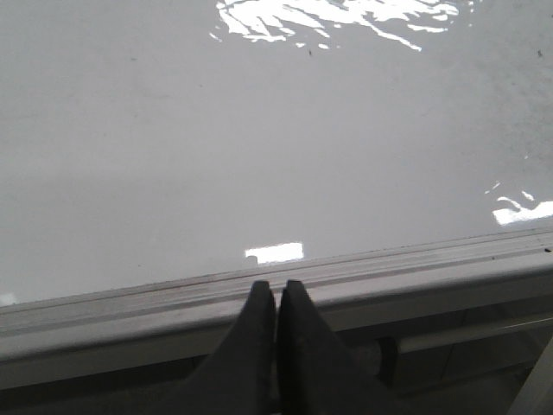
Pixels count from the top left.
How far away does the spot at 211,312 sit from the point where this was shot? Measure in cm. Answer: 16.8 cm.
Is the spot at 506,75 or is the spot at 55,80 the farther one from the camera? Answer: The spot at 506,75.
Depth reading at the spot at 155,144? Measure in cm. Answer: 18.1 cm.
How far off is the spot at 373,397 from whoever took this picture? Measure in cm. Answer: 6.5 cm.
What distance is the spot at 87,296 from the camera at? Measure in cm. Answer: 16.7 cm.
what is distance between the spot at 155,144 and the spot at 211,312
Measure in cm. Answer: 7.3 cm.
How far does the spot at 415,274 lie from the point of view of this shot? Measure in cm. Answer: 18.6 cm.
